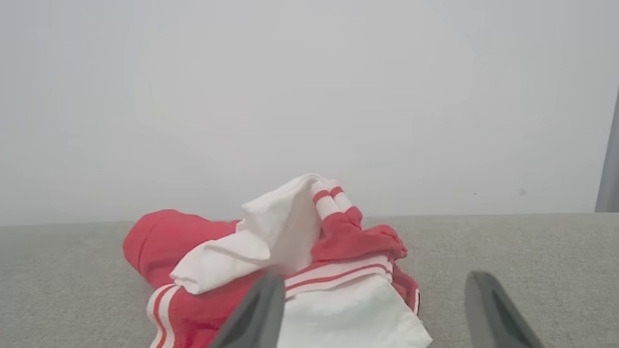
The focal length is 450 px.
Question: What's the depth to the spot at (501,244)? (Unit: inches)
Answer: 14.6

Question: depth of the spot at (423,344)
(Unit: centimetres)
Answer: 21.3

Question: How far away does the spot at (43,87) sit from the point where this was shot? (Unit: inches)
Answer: 25.6

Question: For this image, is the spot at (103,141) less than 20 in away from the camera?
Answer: No

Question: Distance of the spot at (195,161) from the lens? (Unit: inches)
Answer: 25.7

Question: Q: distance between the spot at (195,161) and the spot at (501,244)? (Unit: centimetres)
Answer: 43.8

